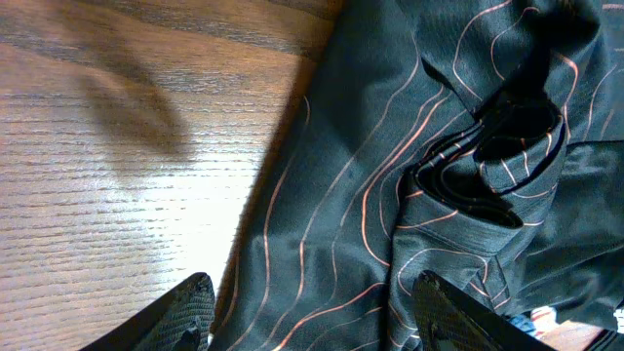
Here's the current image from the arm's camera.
Query: Along the approach vector, what's the offset from the TCP to the fabric seen at (447, 175)?
Result: 0.068 metres
Query: Q: lateral offset of the fabric seen at (447, 175) from the end effector's fingertips.
Result: 0.065 metres to the right
